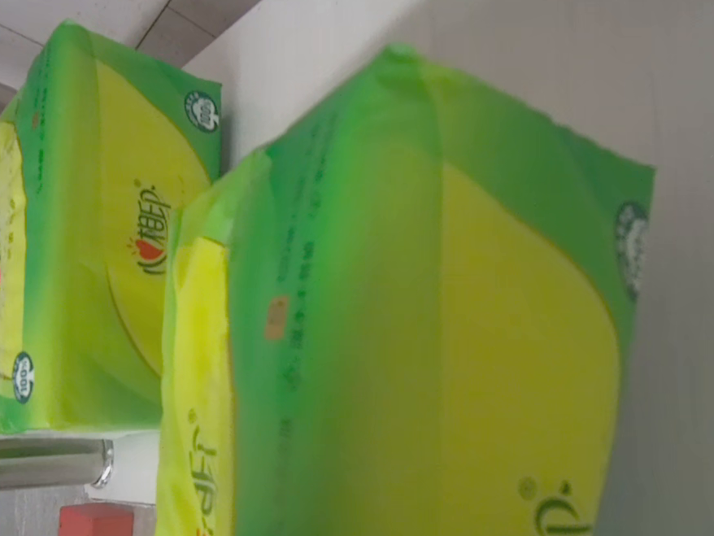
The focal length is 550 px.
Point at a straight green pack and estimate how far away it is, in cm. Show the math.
Position in the image: (105, 146)
Edges: (86, 431), (111, 40)
Apparent size = sqrt((111 - 86)**2 + (431 - 40)**2) = 392 px
Real size ~ 13.2 cm
Distance from the camera = focal length * real size / apparent size = 550 * 13.2 / 392 = 18.5 cm
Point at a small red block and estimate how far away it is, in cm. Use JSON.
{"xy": [94, 525], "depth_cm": 38.3}
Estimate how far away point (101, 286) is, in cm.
18.9
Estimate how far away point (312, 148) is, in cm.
6.8
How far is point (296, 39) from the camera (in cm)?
21.5
